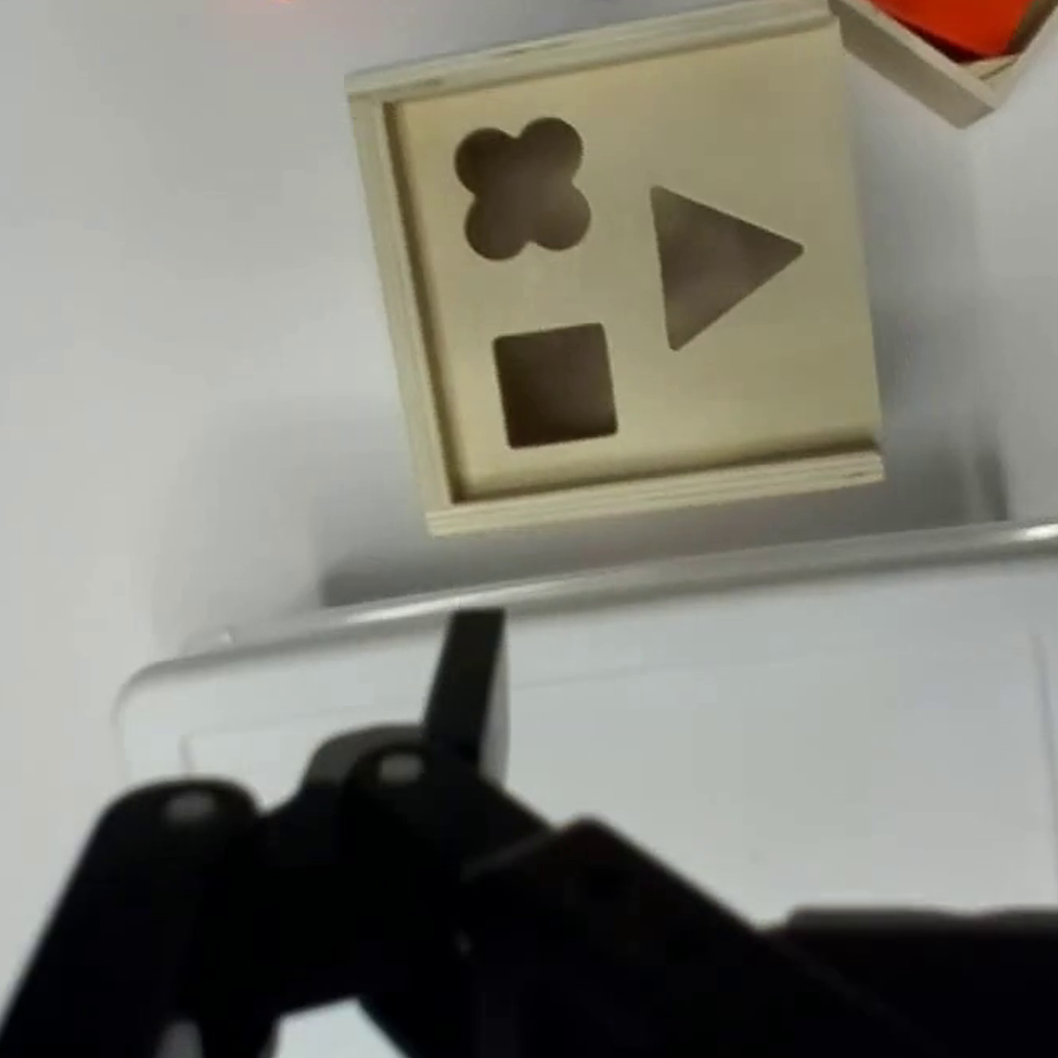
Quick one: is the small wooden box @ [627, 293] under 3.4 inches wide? no
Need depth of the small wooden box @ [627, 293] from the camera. 13.9 inches
